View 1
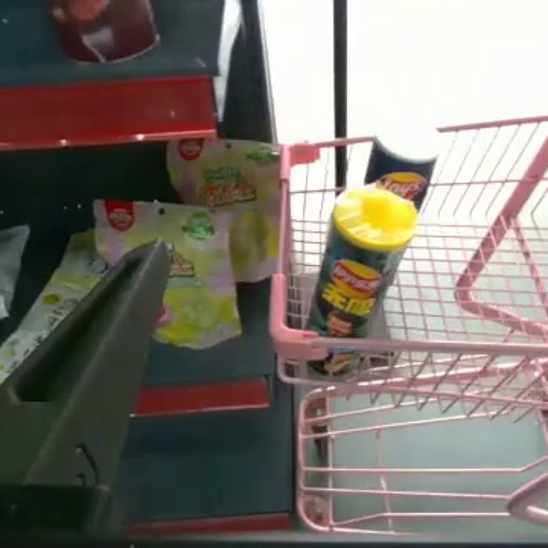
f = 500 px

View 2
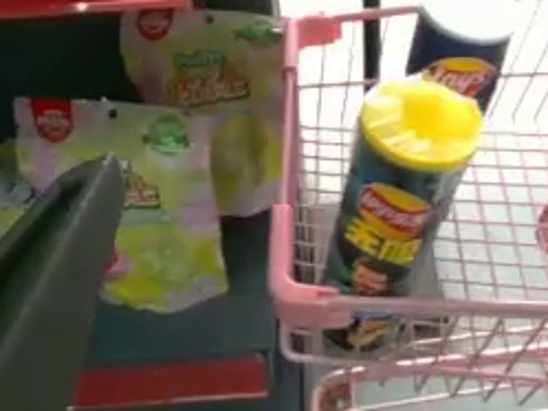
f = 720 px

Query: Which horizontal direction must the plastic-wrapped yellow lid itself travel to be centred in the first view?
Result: left
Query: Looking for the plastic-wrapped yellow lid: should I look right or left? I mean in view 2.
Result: right
